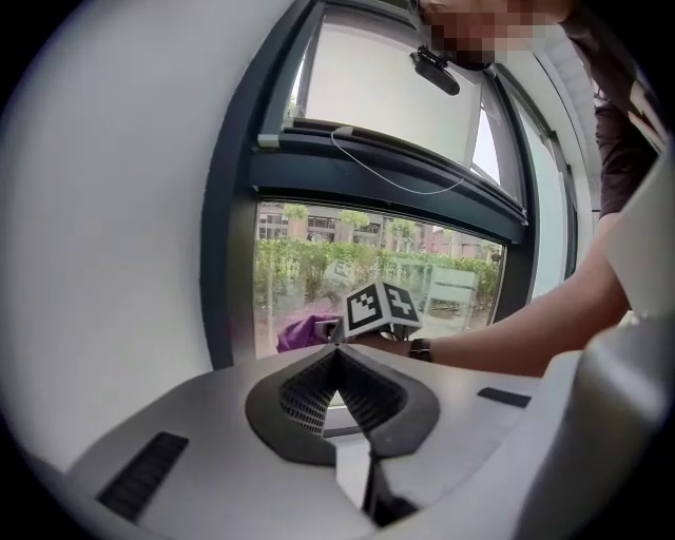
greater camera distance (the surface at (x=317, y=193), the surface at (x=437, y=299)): The surface at (x=437, y=299)
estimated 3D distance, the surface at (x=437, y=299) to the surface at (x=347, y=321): 38.2 cm
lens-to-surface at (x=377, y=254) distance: 38.4 cm
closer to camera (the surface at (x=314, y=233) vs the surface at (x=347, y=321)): The surface at (x=347, y=321)
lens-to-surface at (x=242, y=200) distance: 20.9 cm
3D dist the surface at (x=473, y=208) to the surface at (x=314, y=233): 38.9 cm
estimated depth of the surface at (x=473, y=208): 30.5 cm
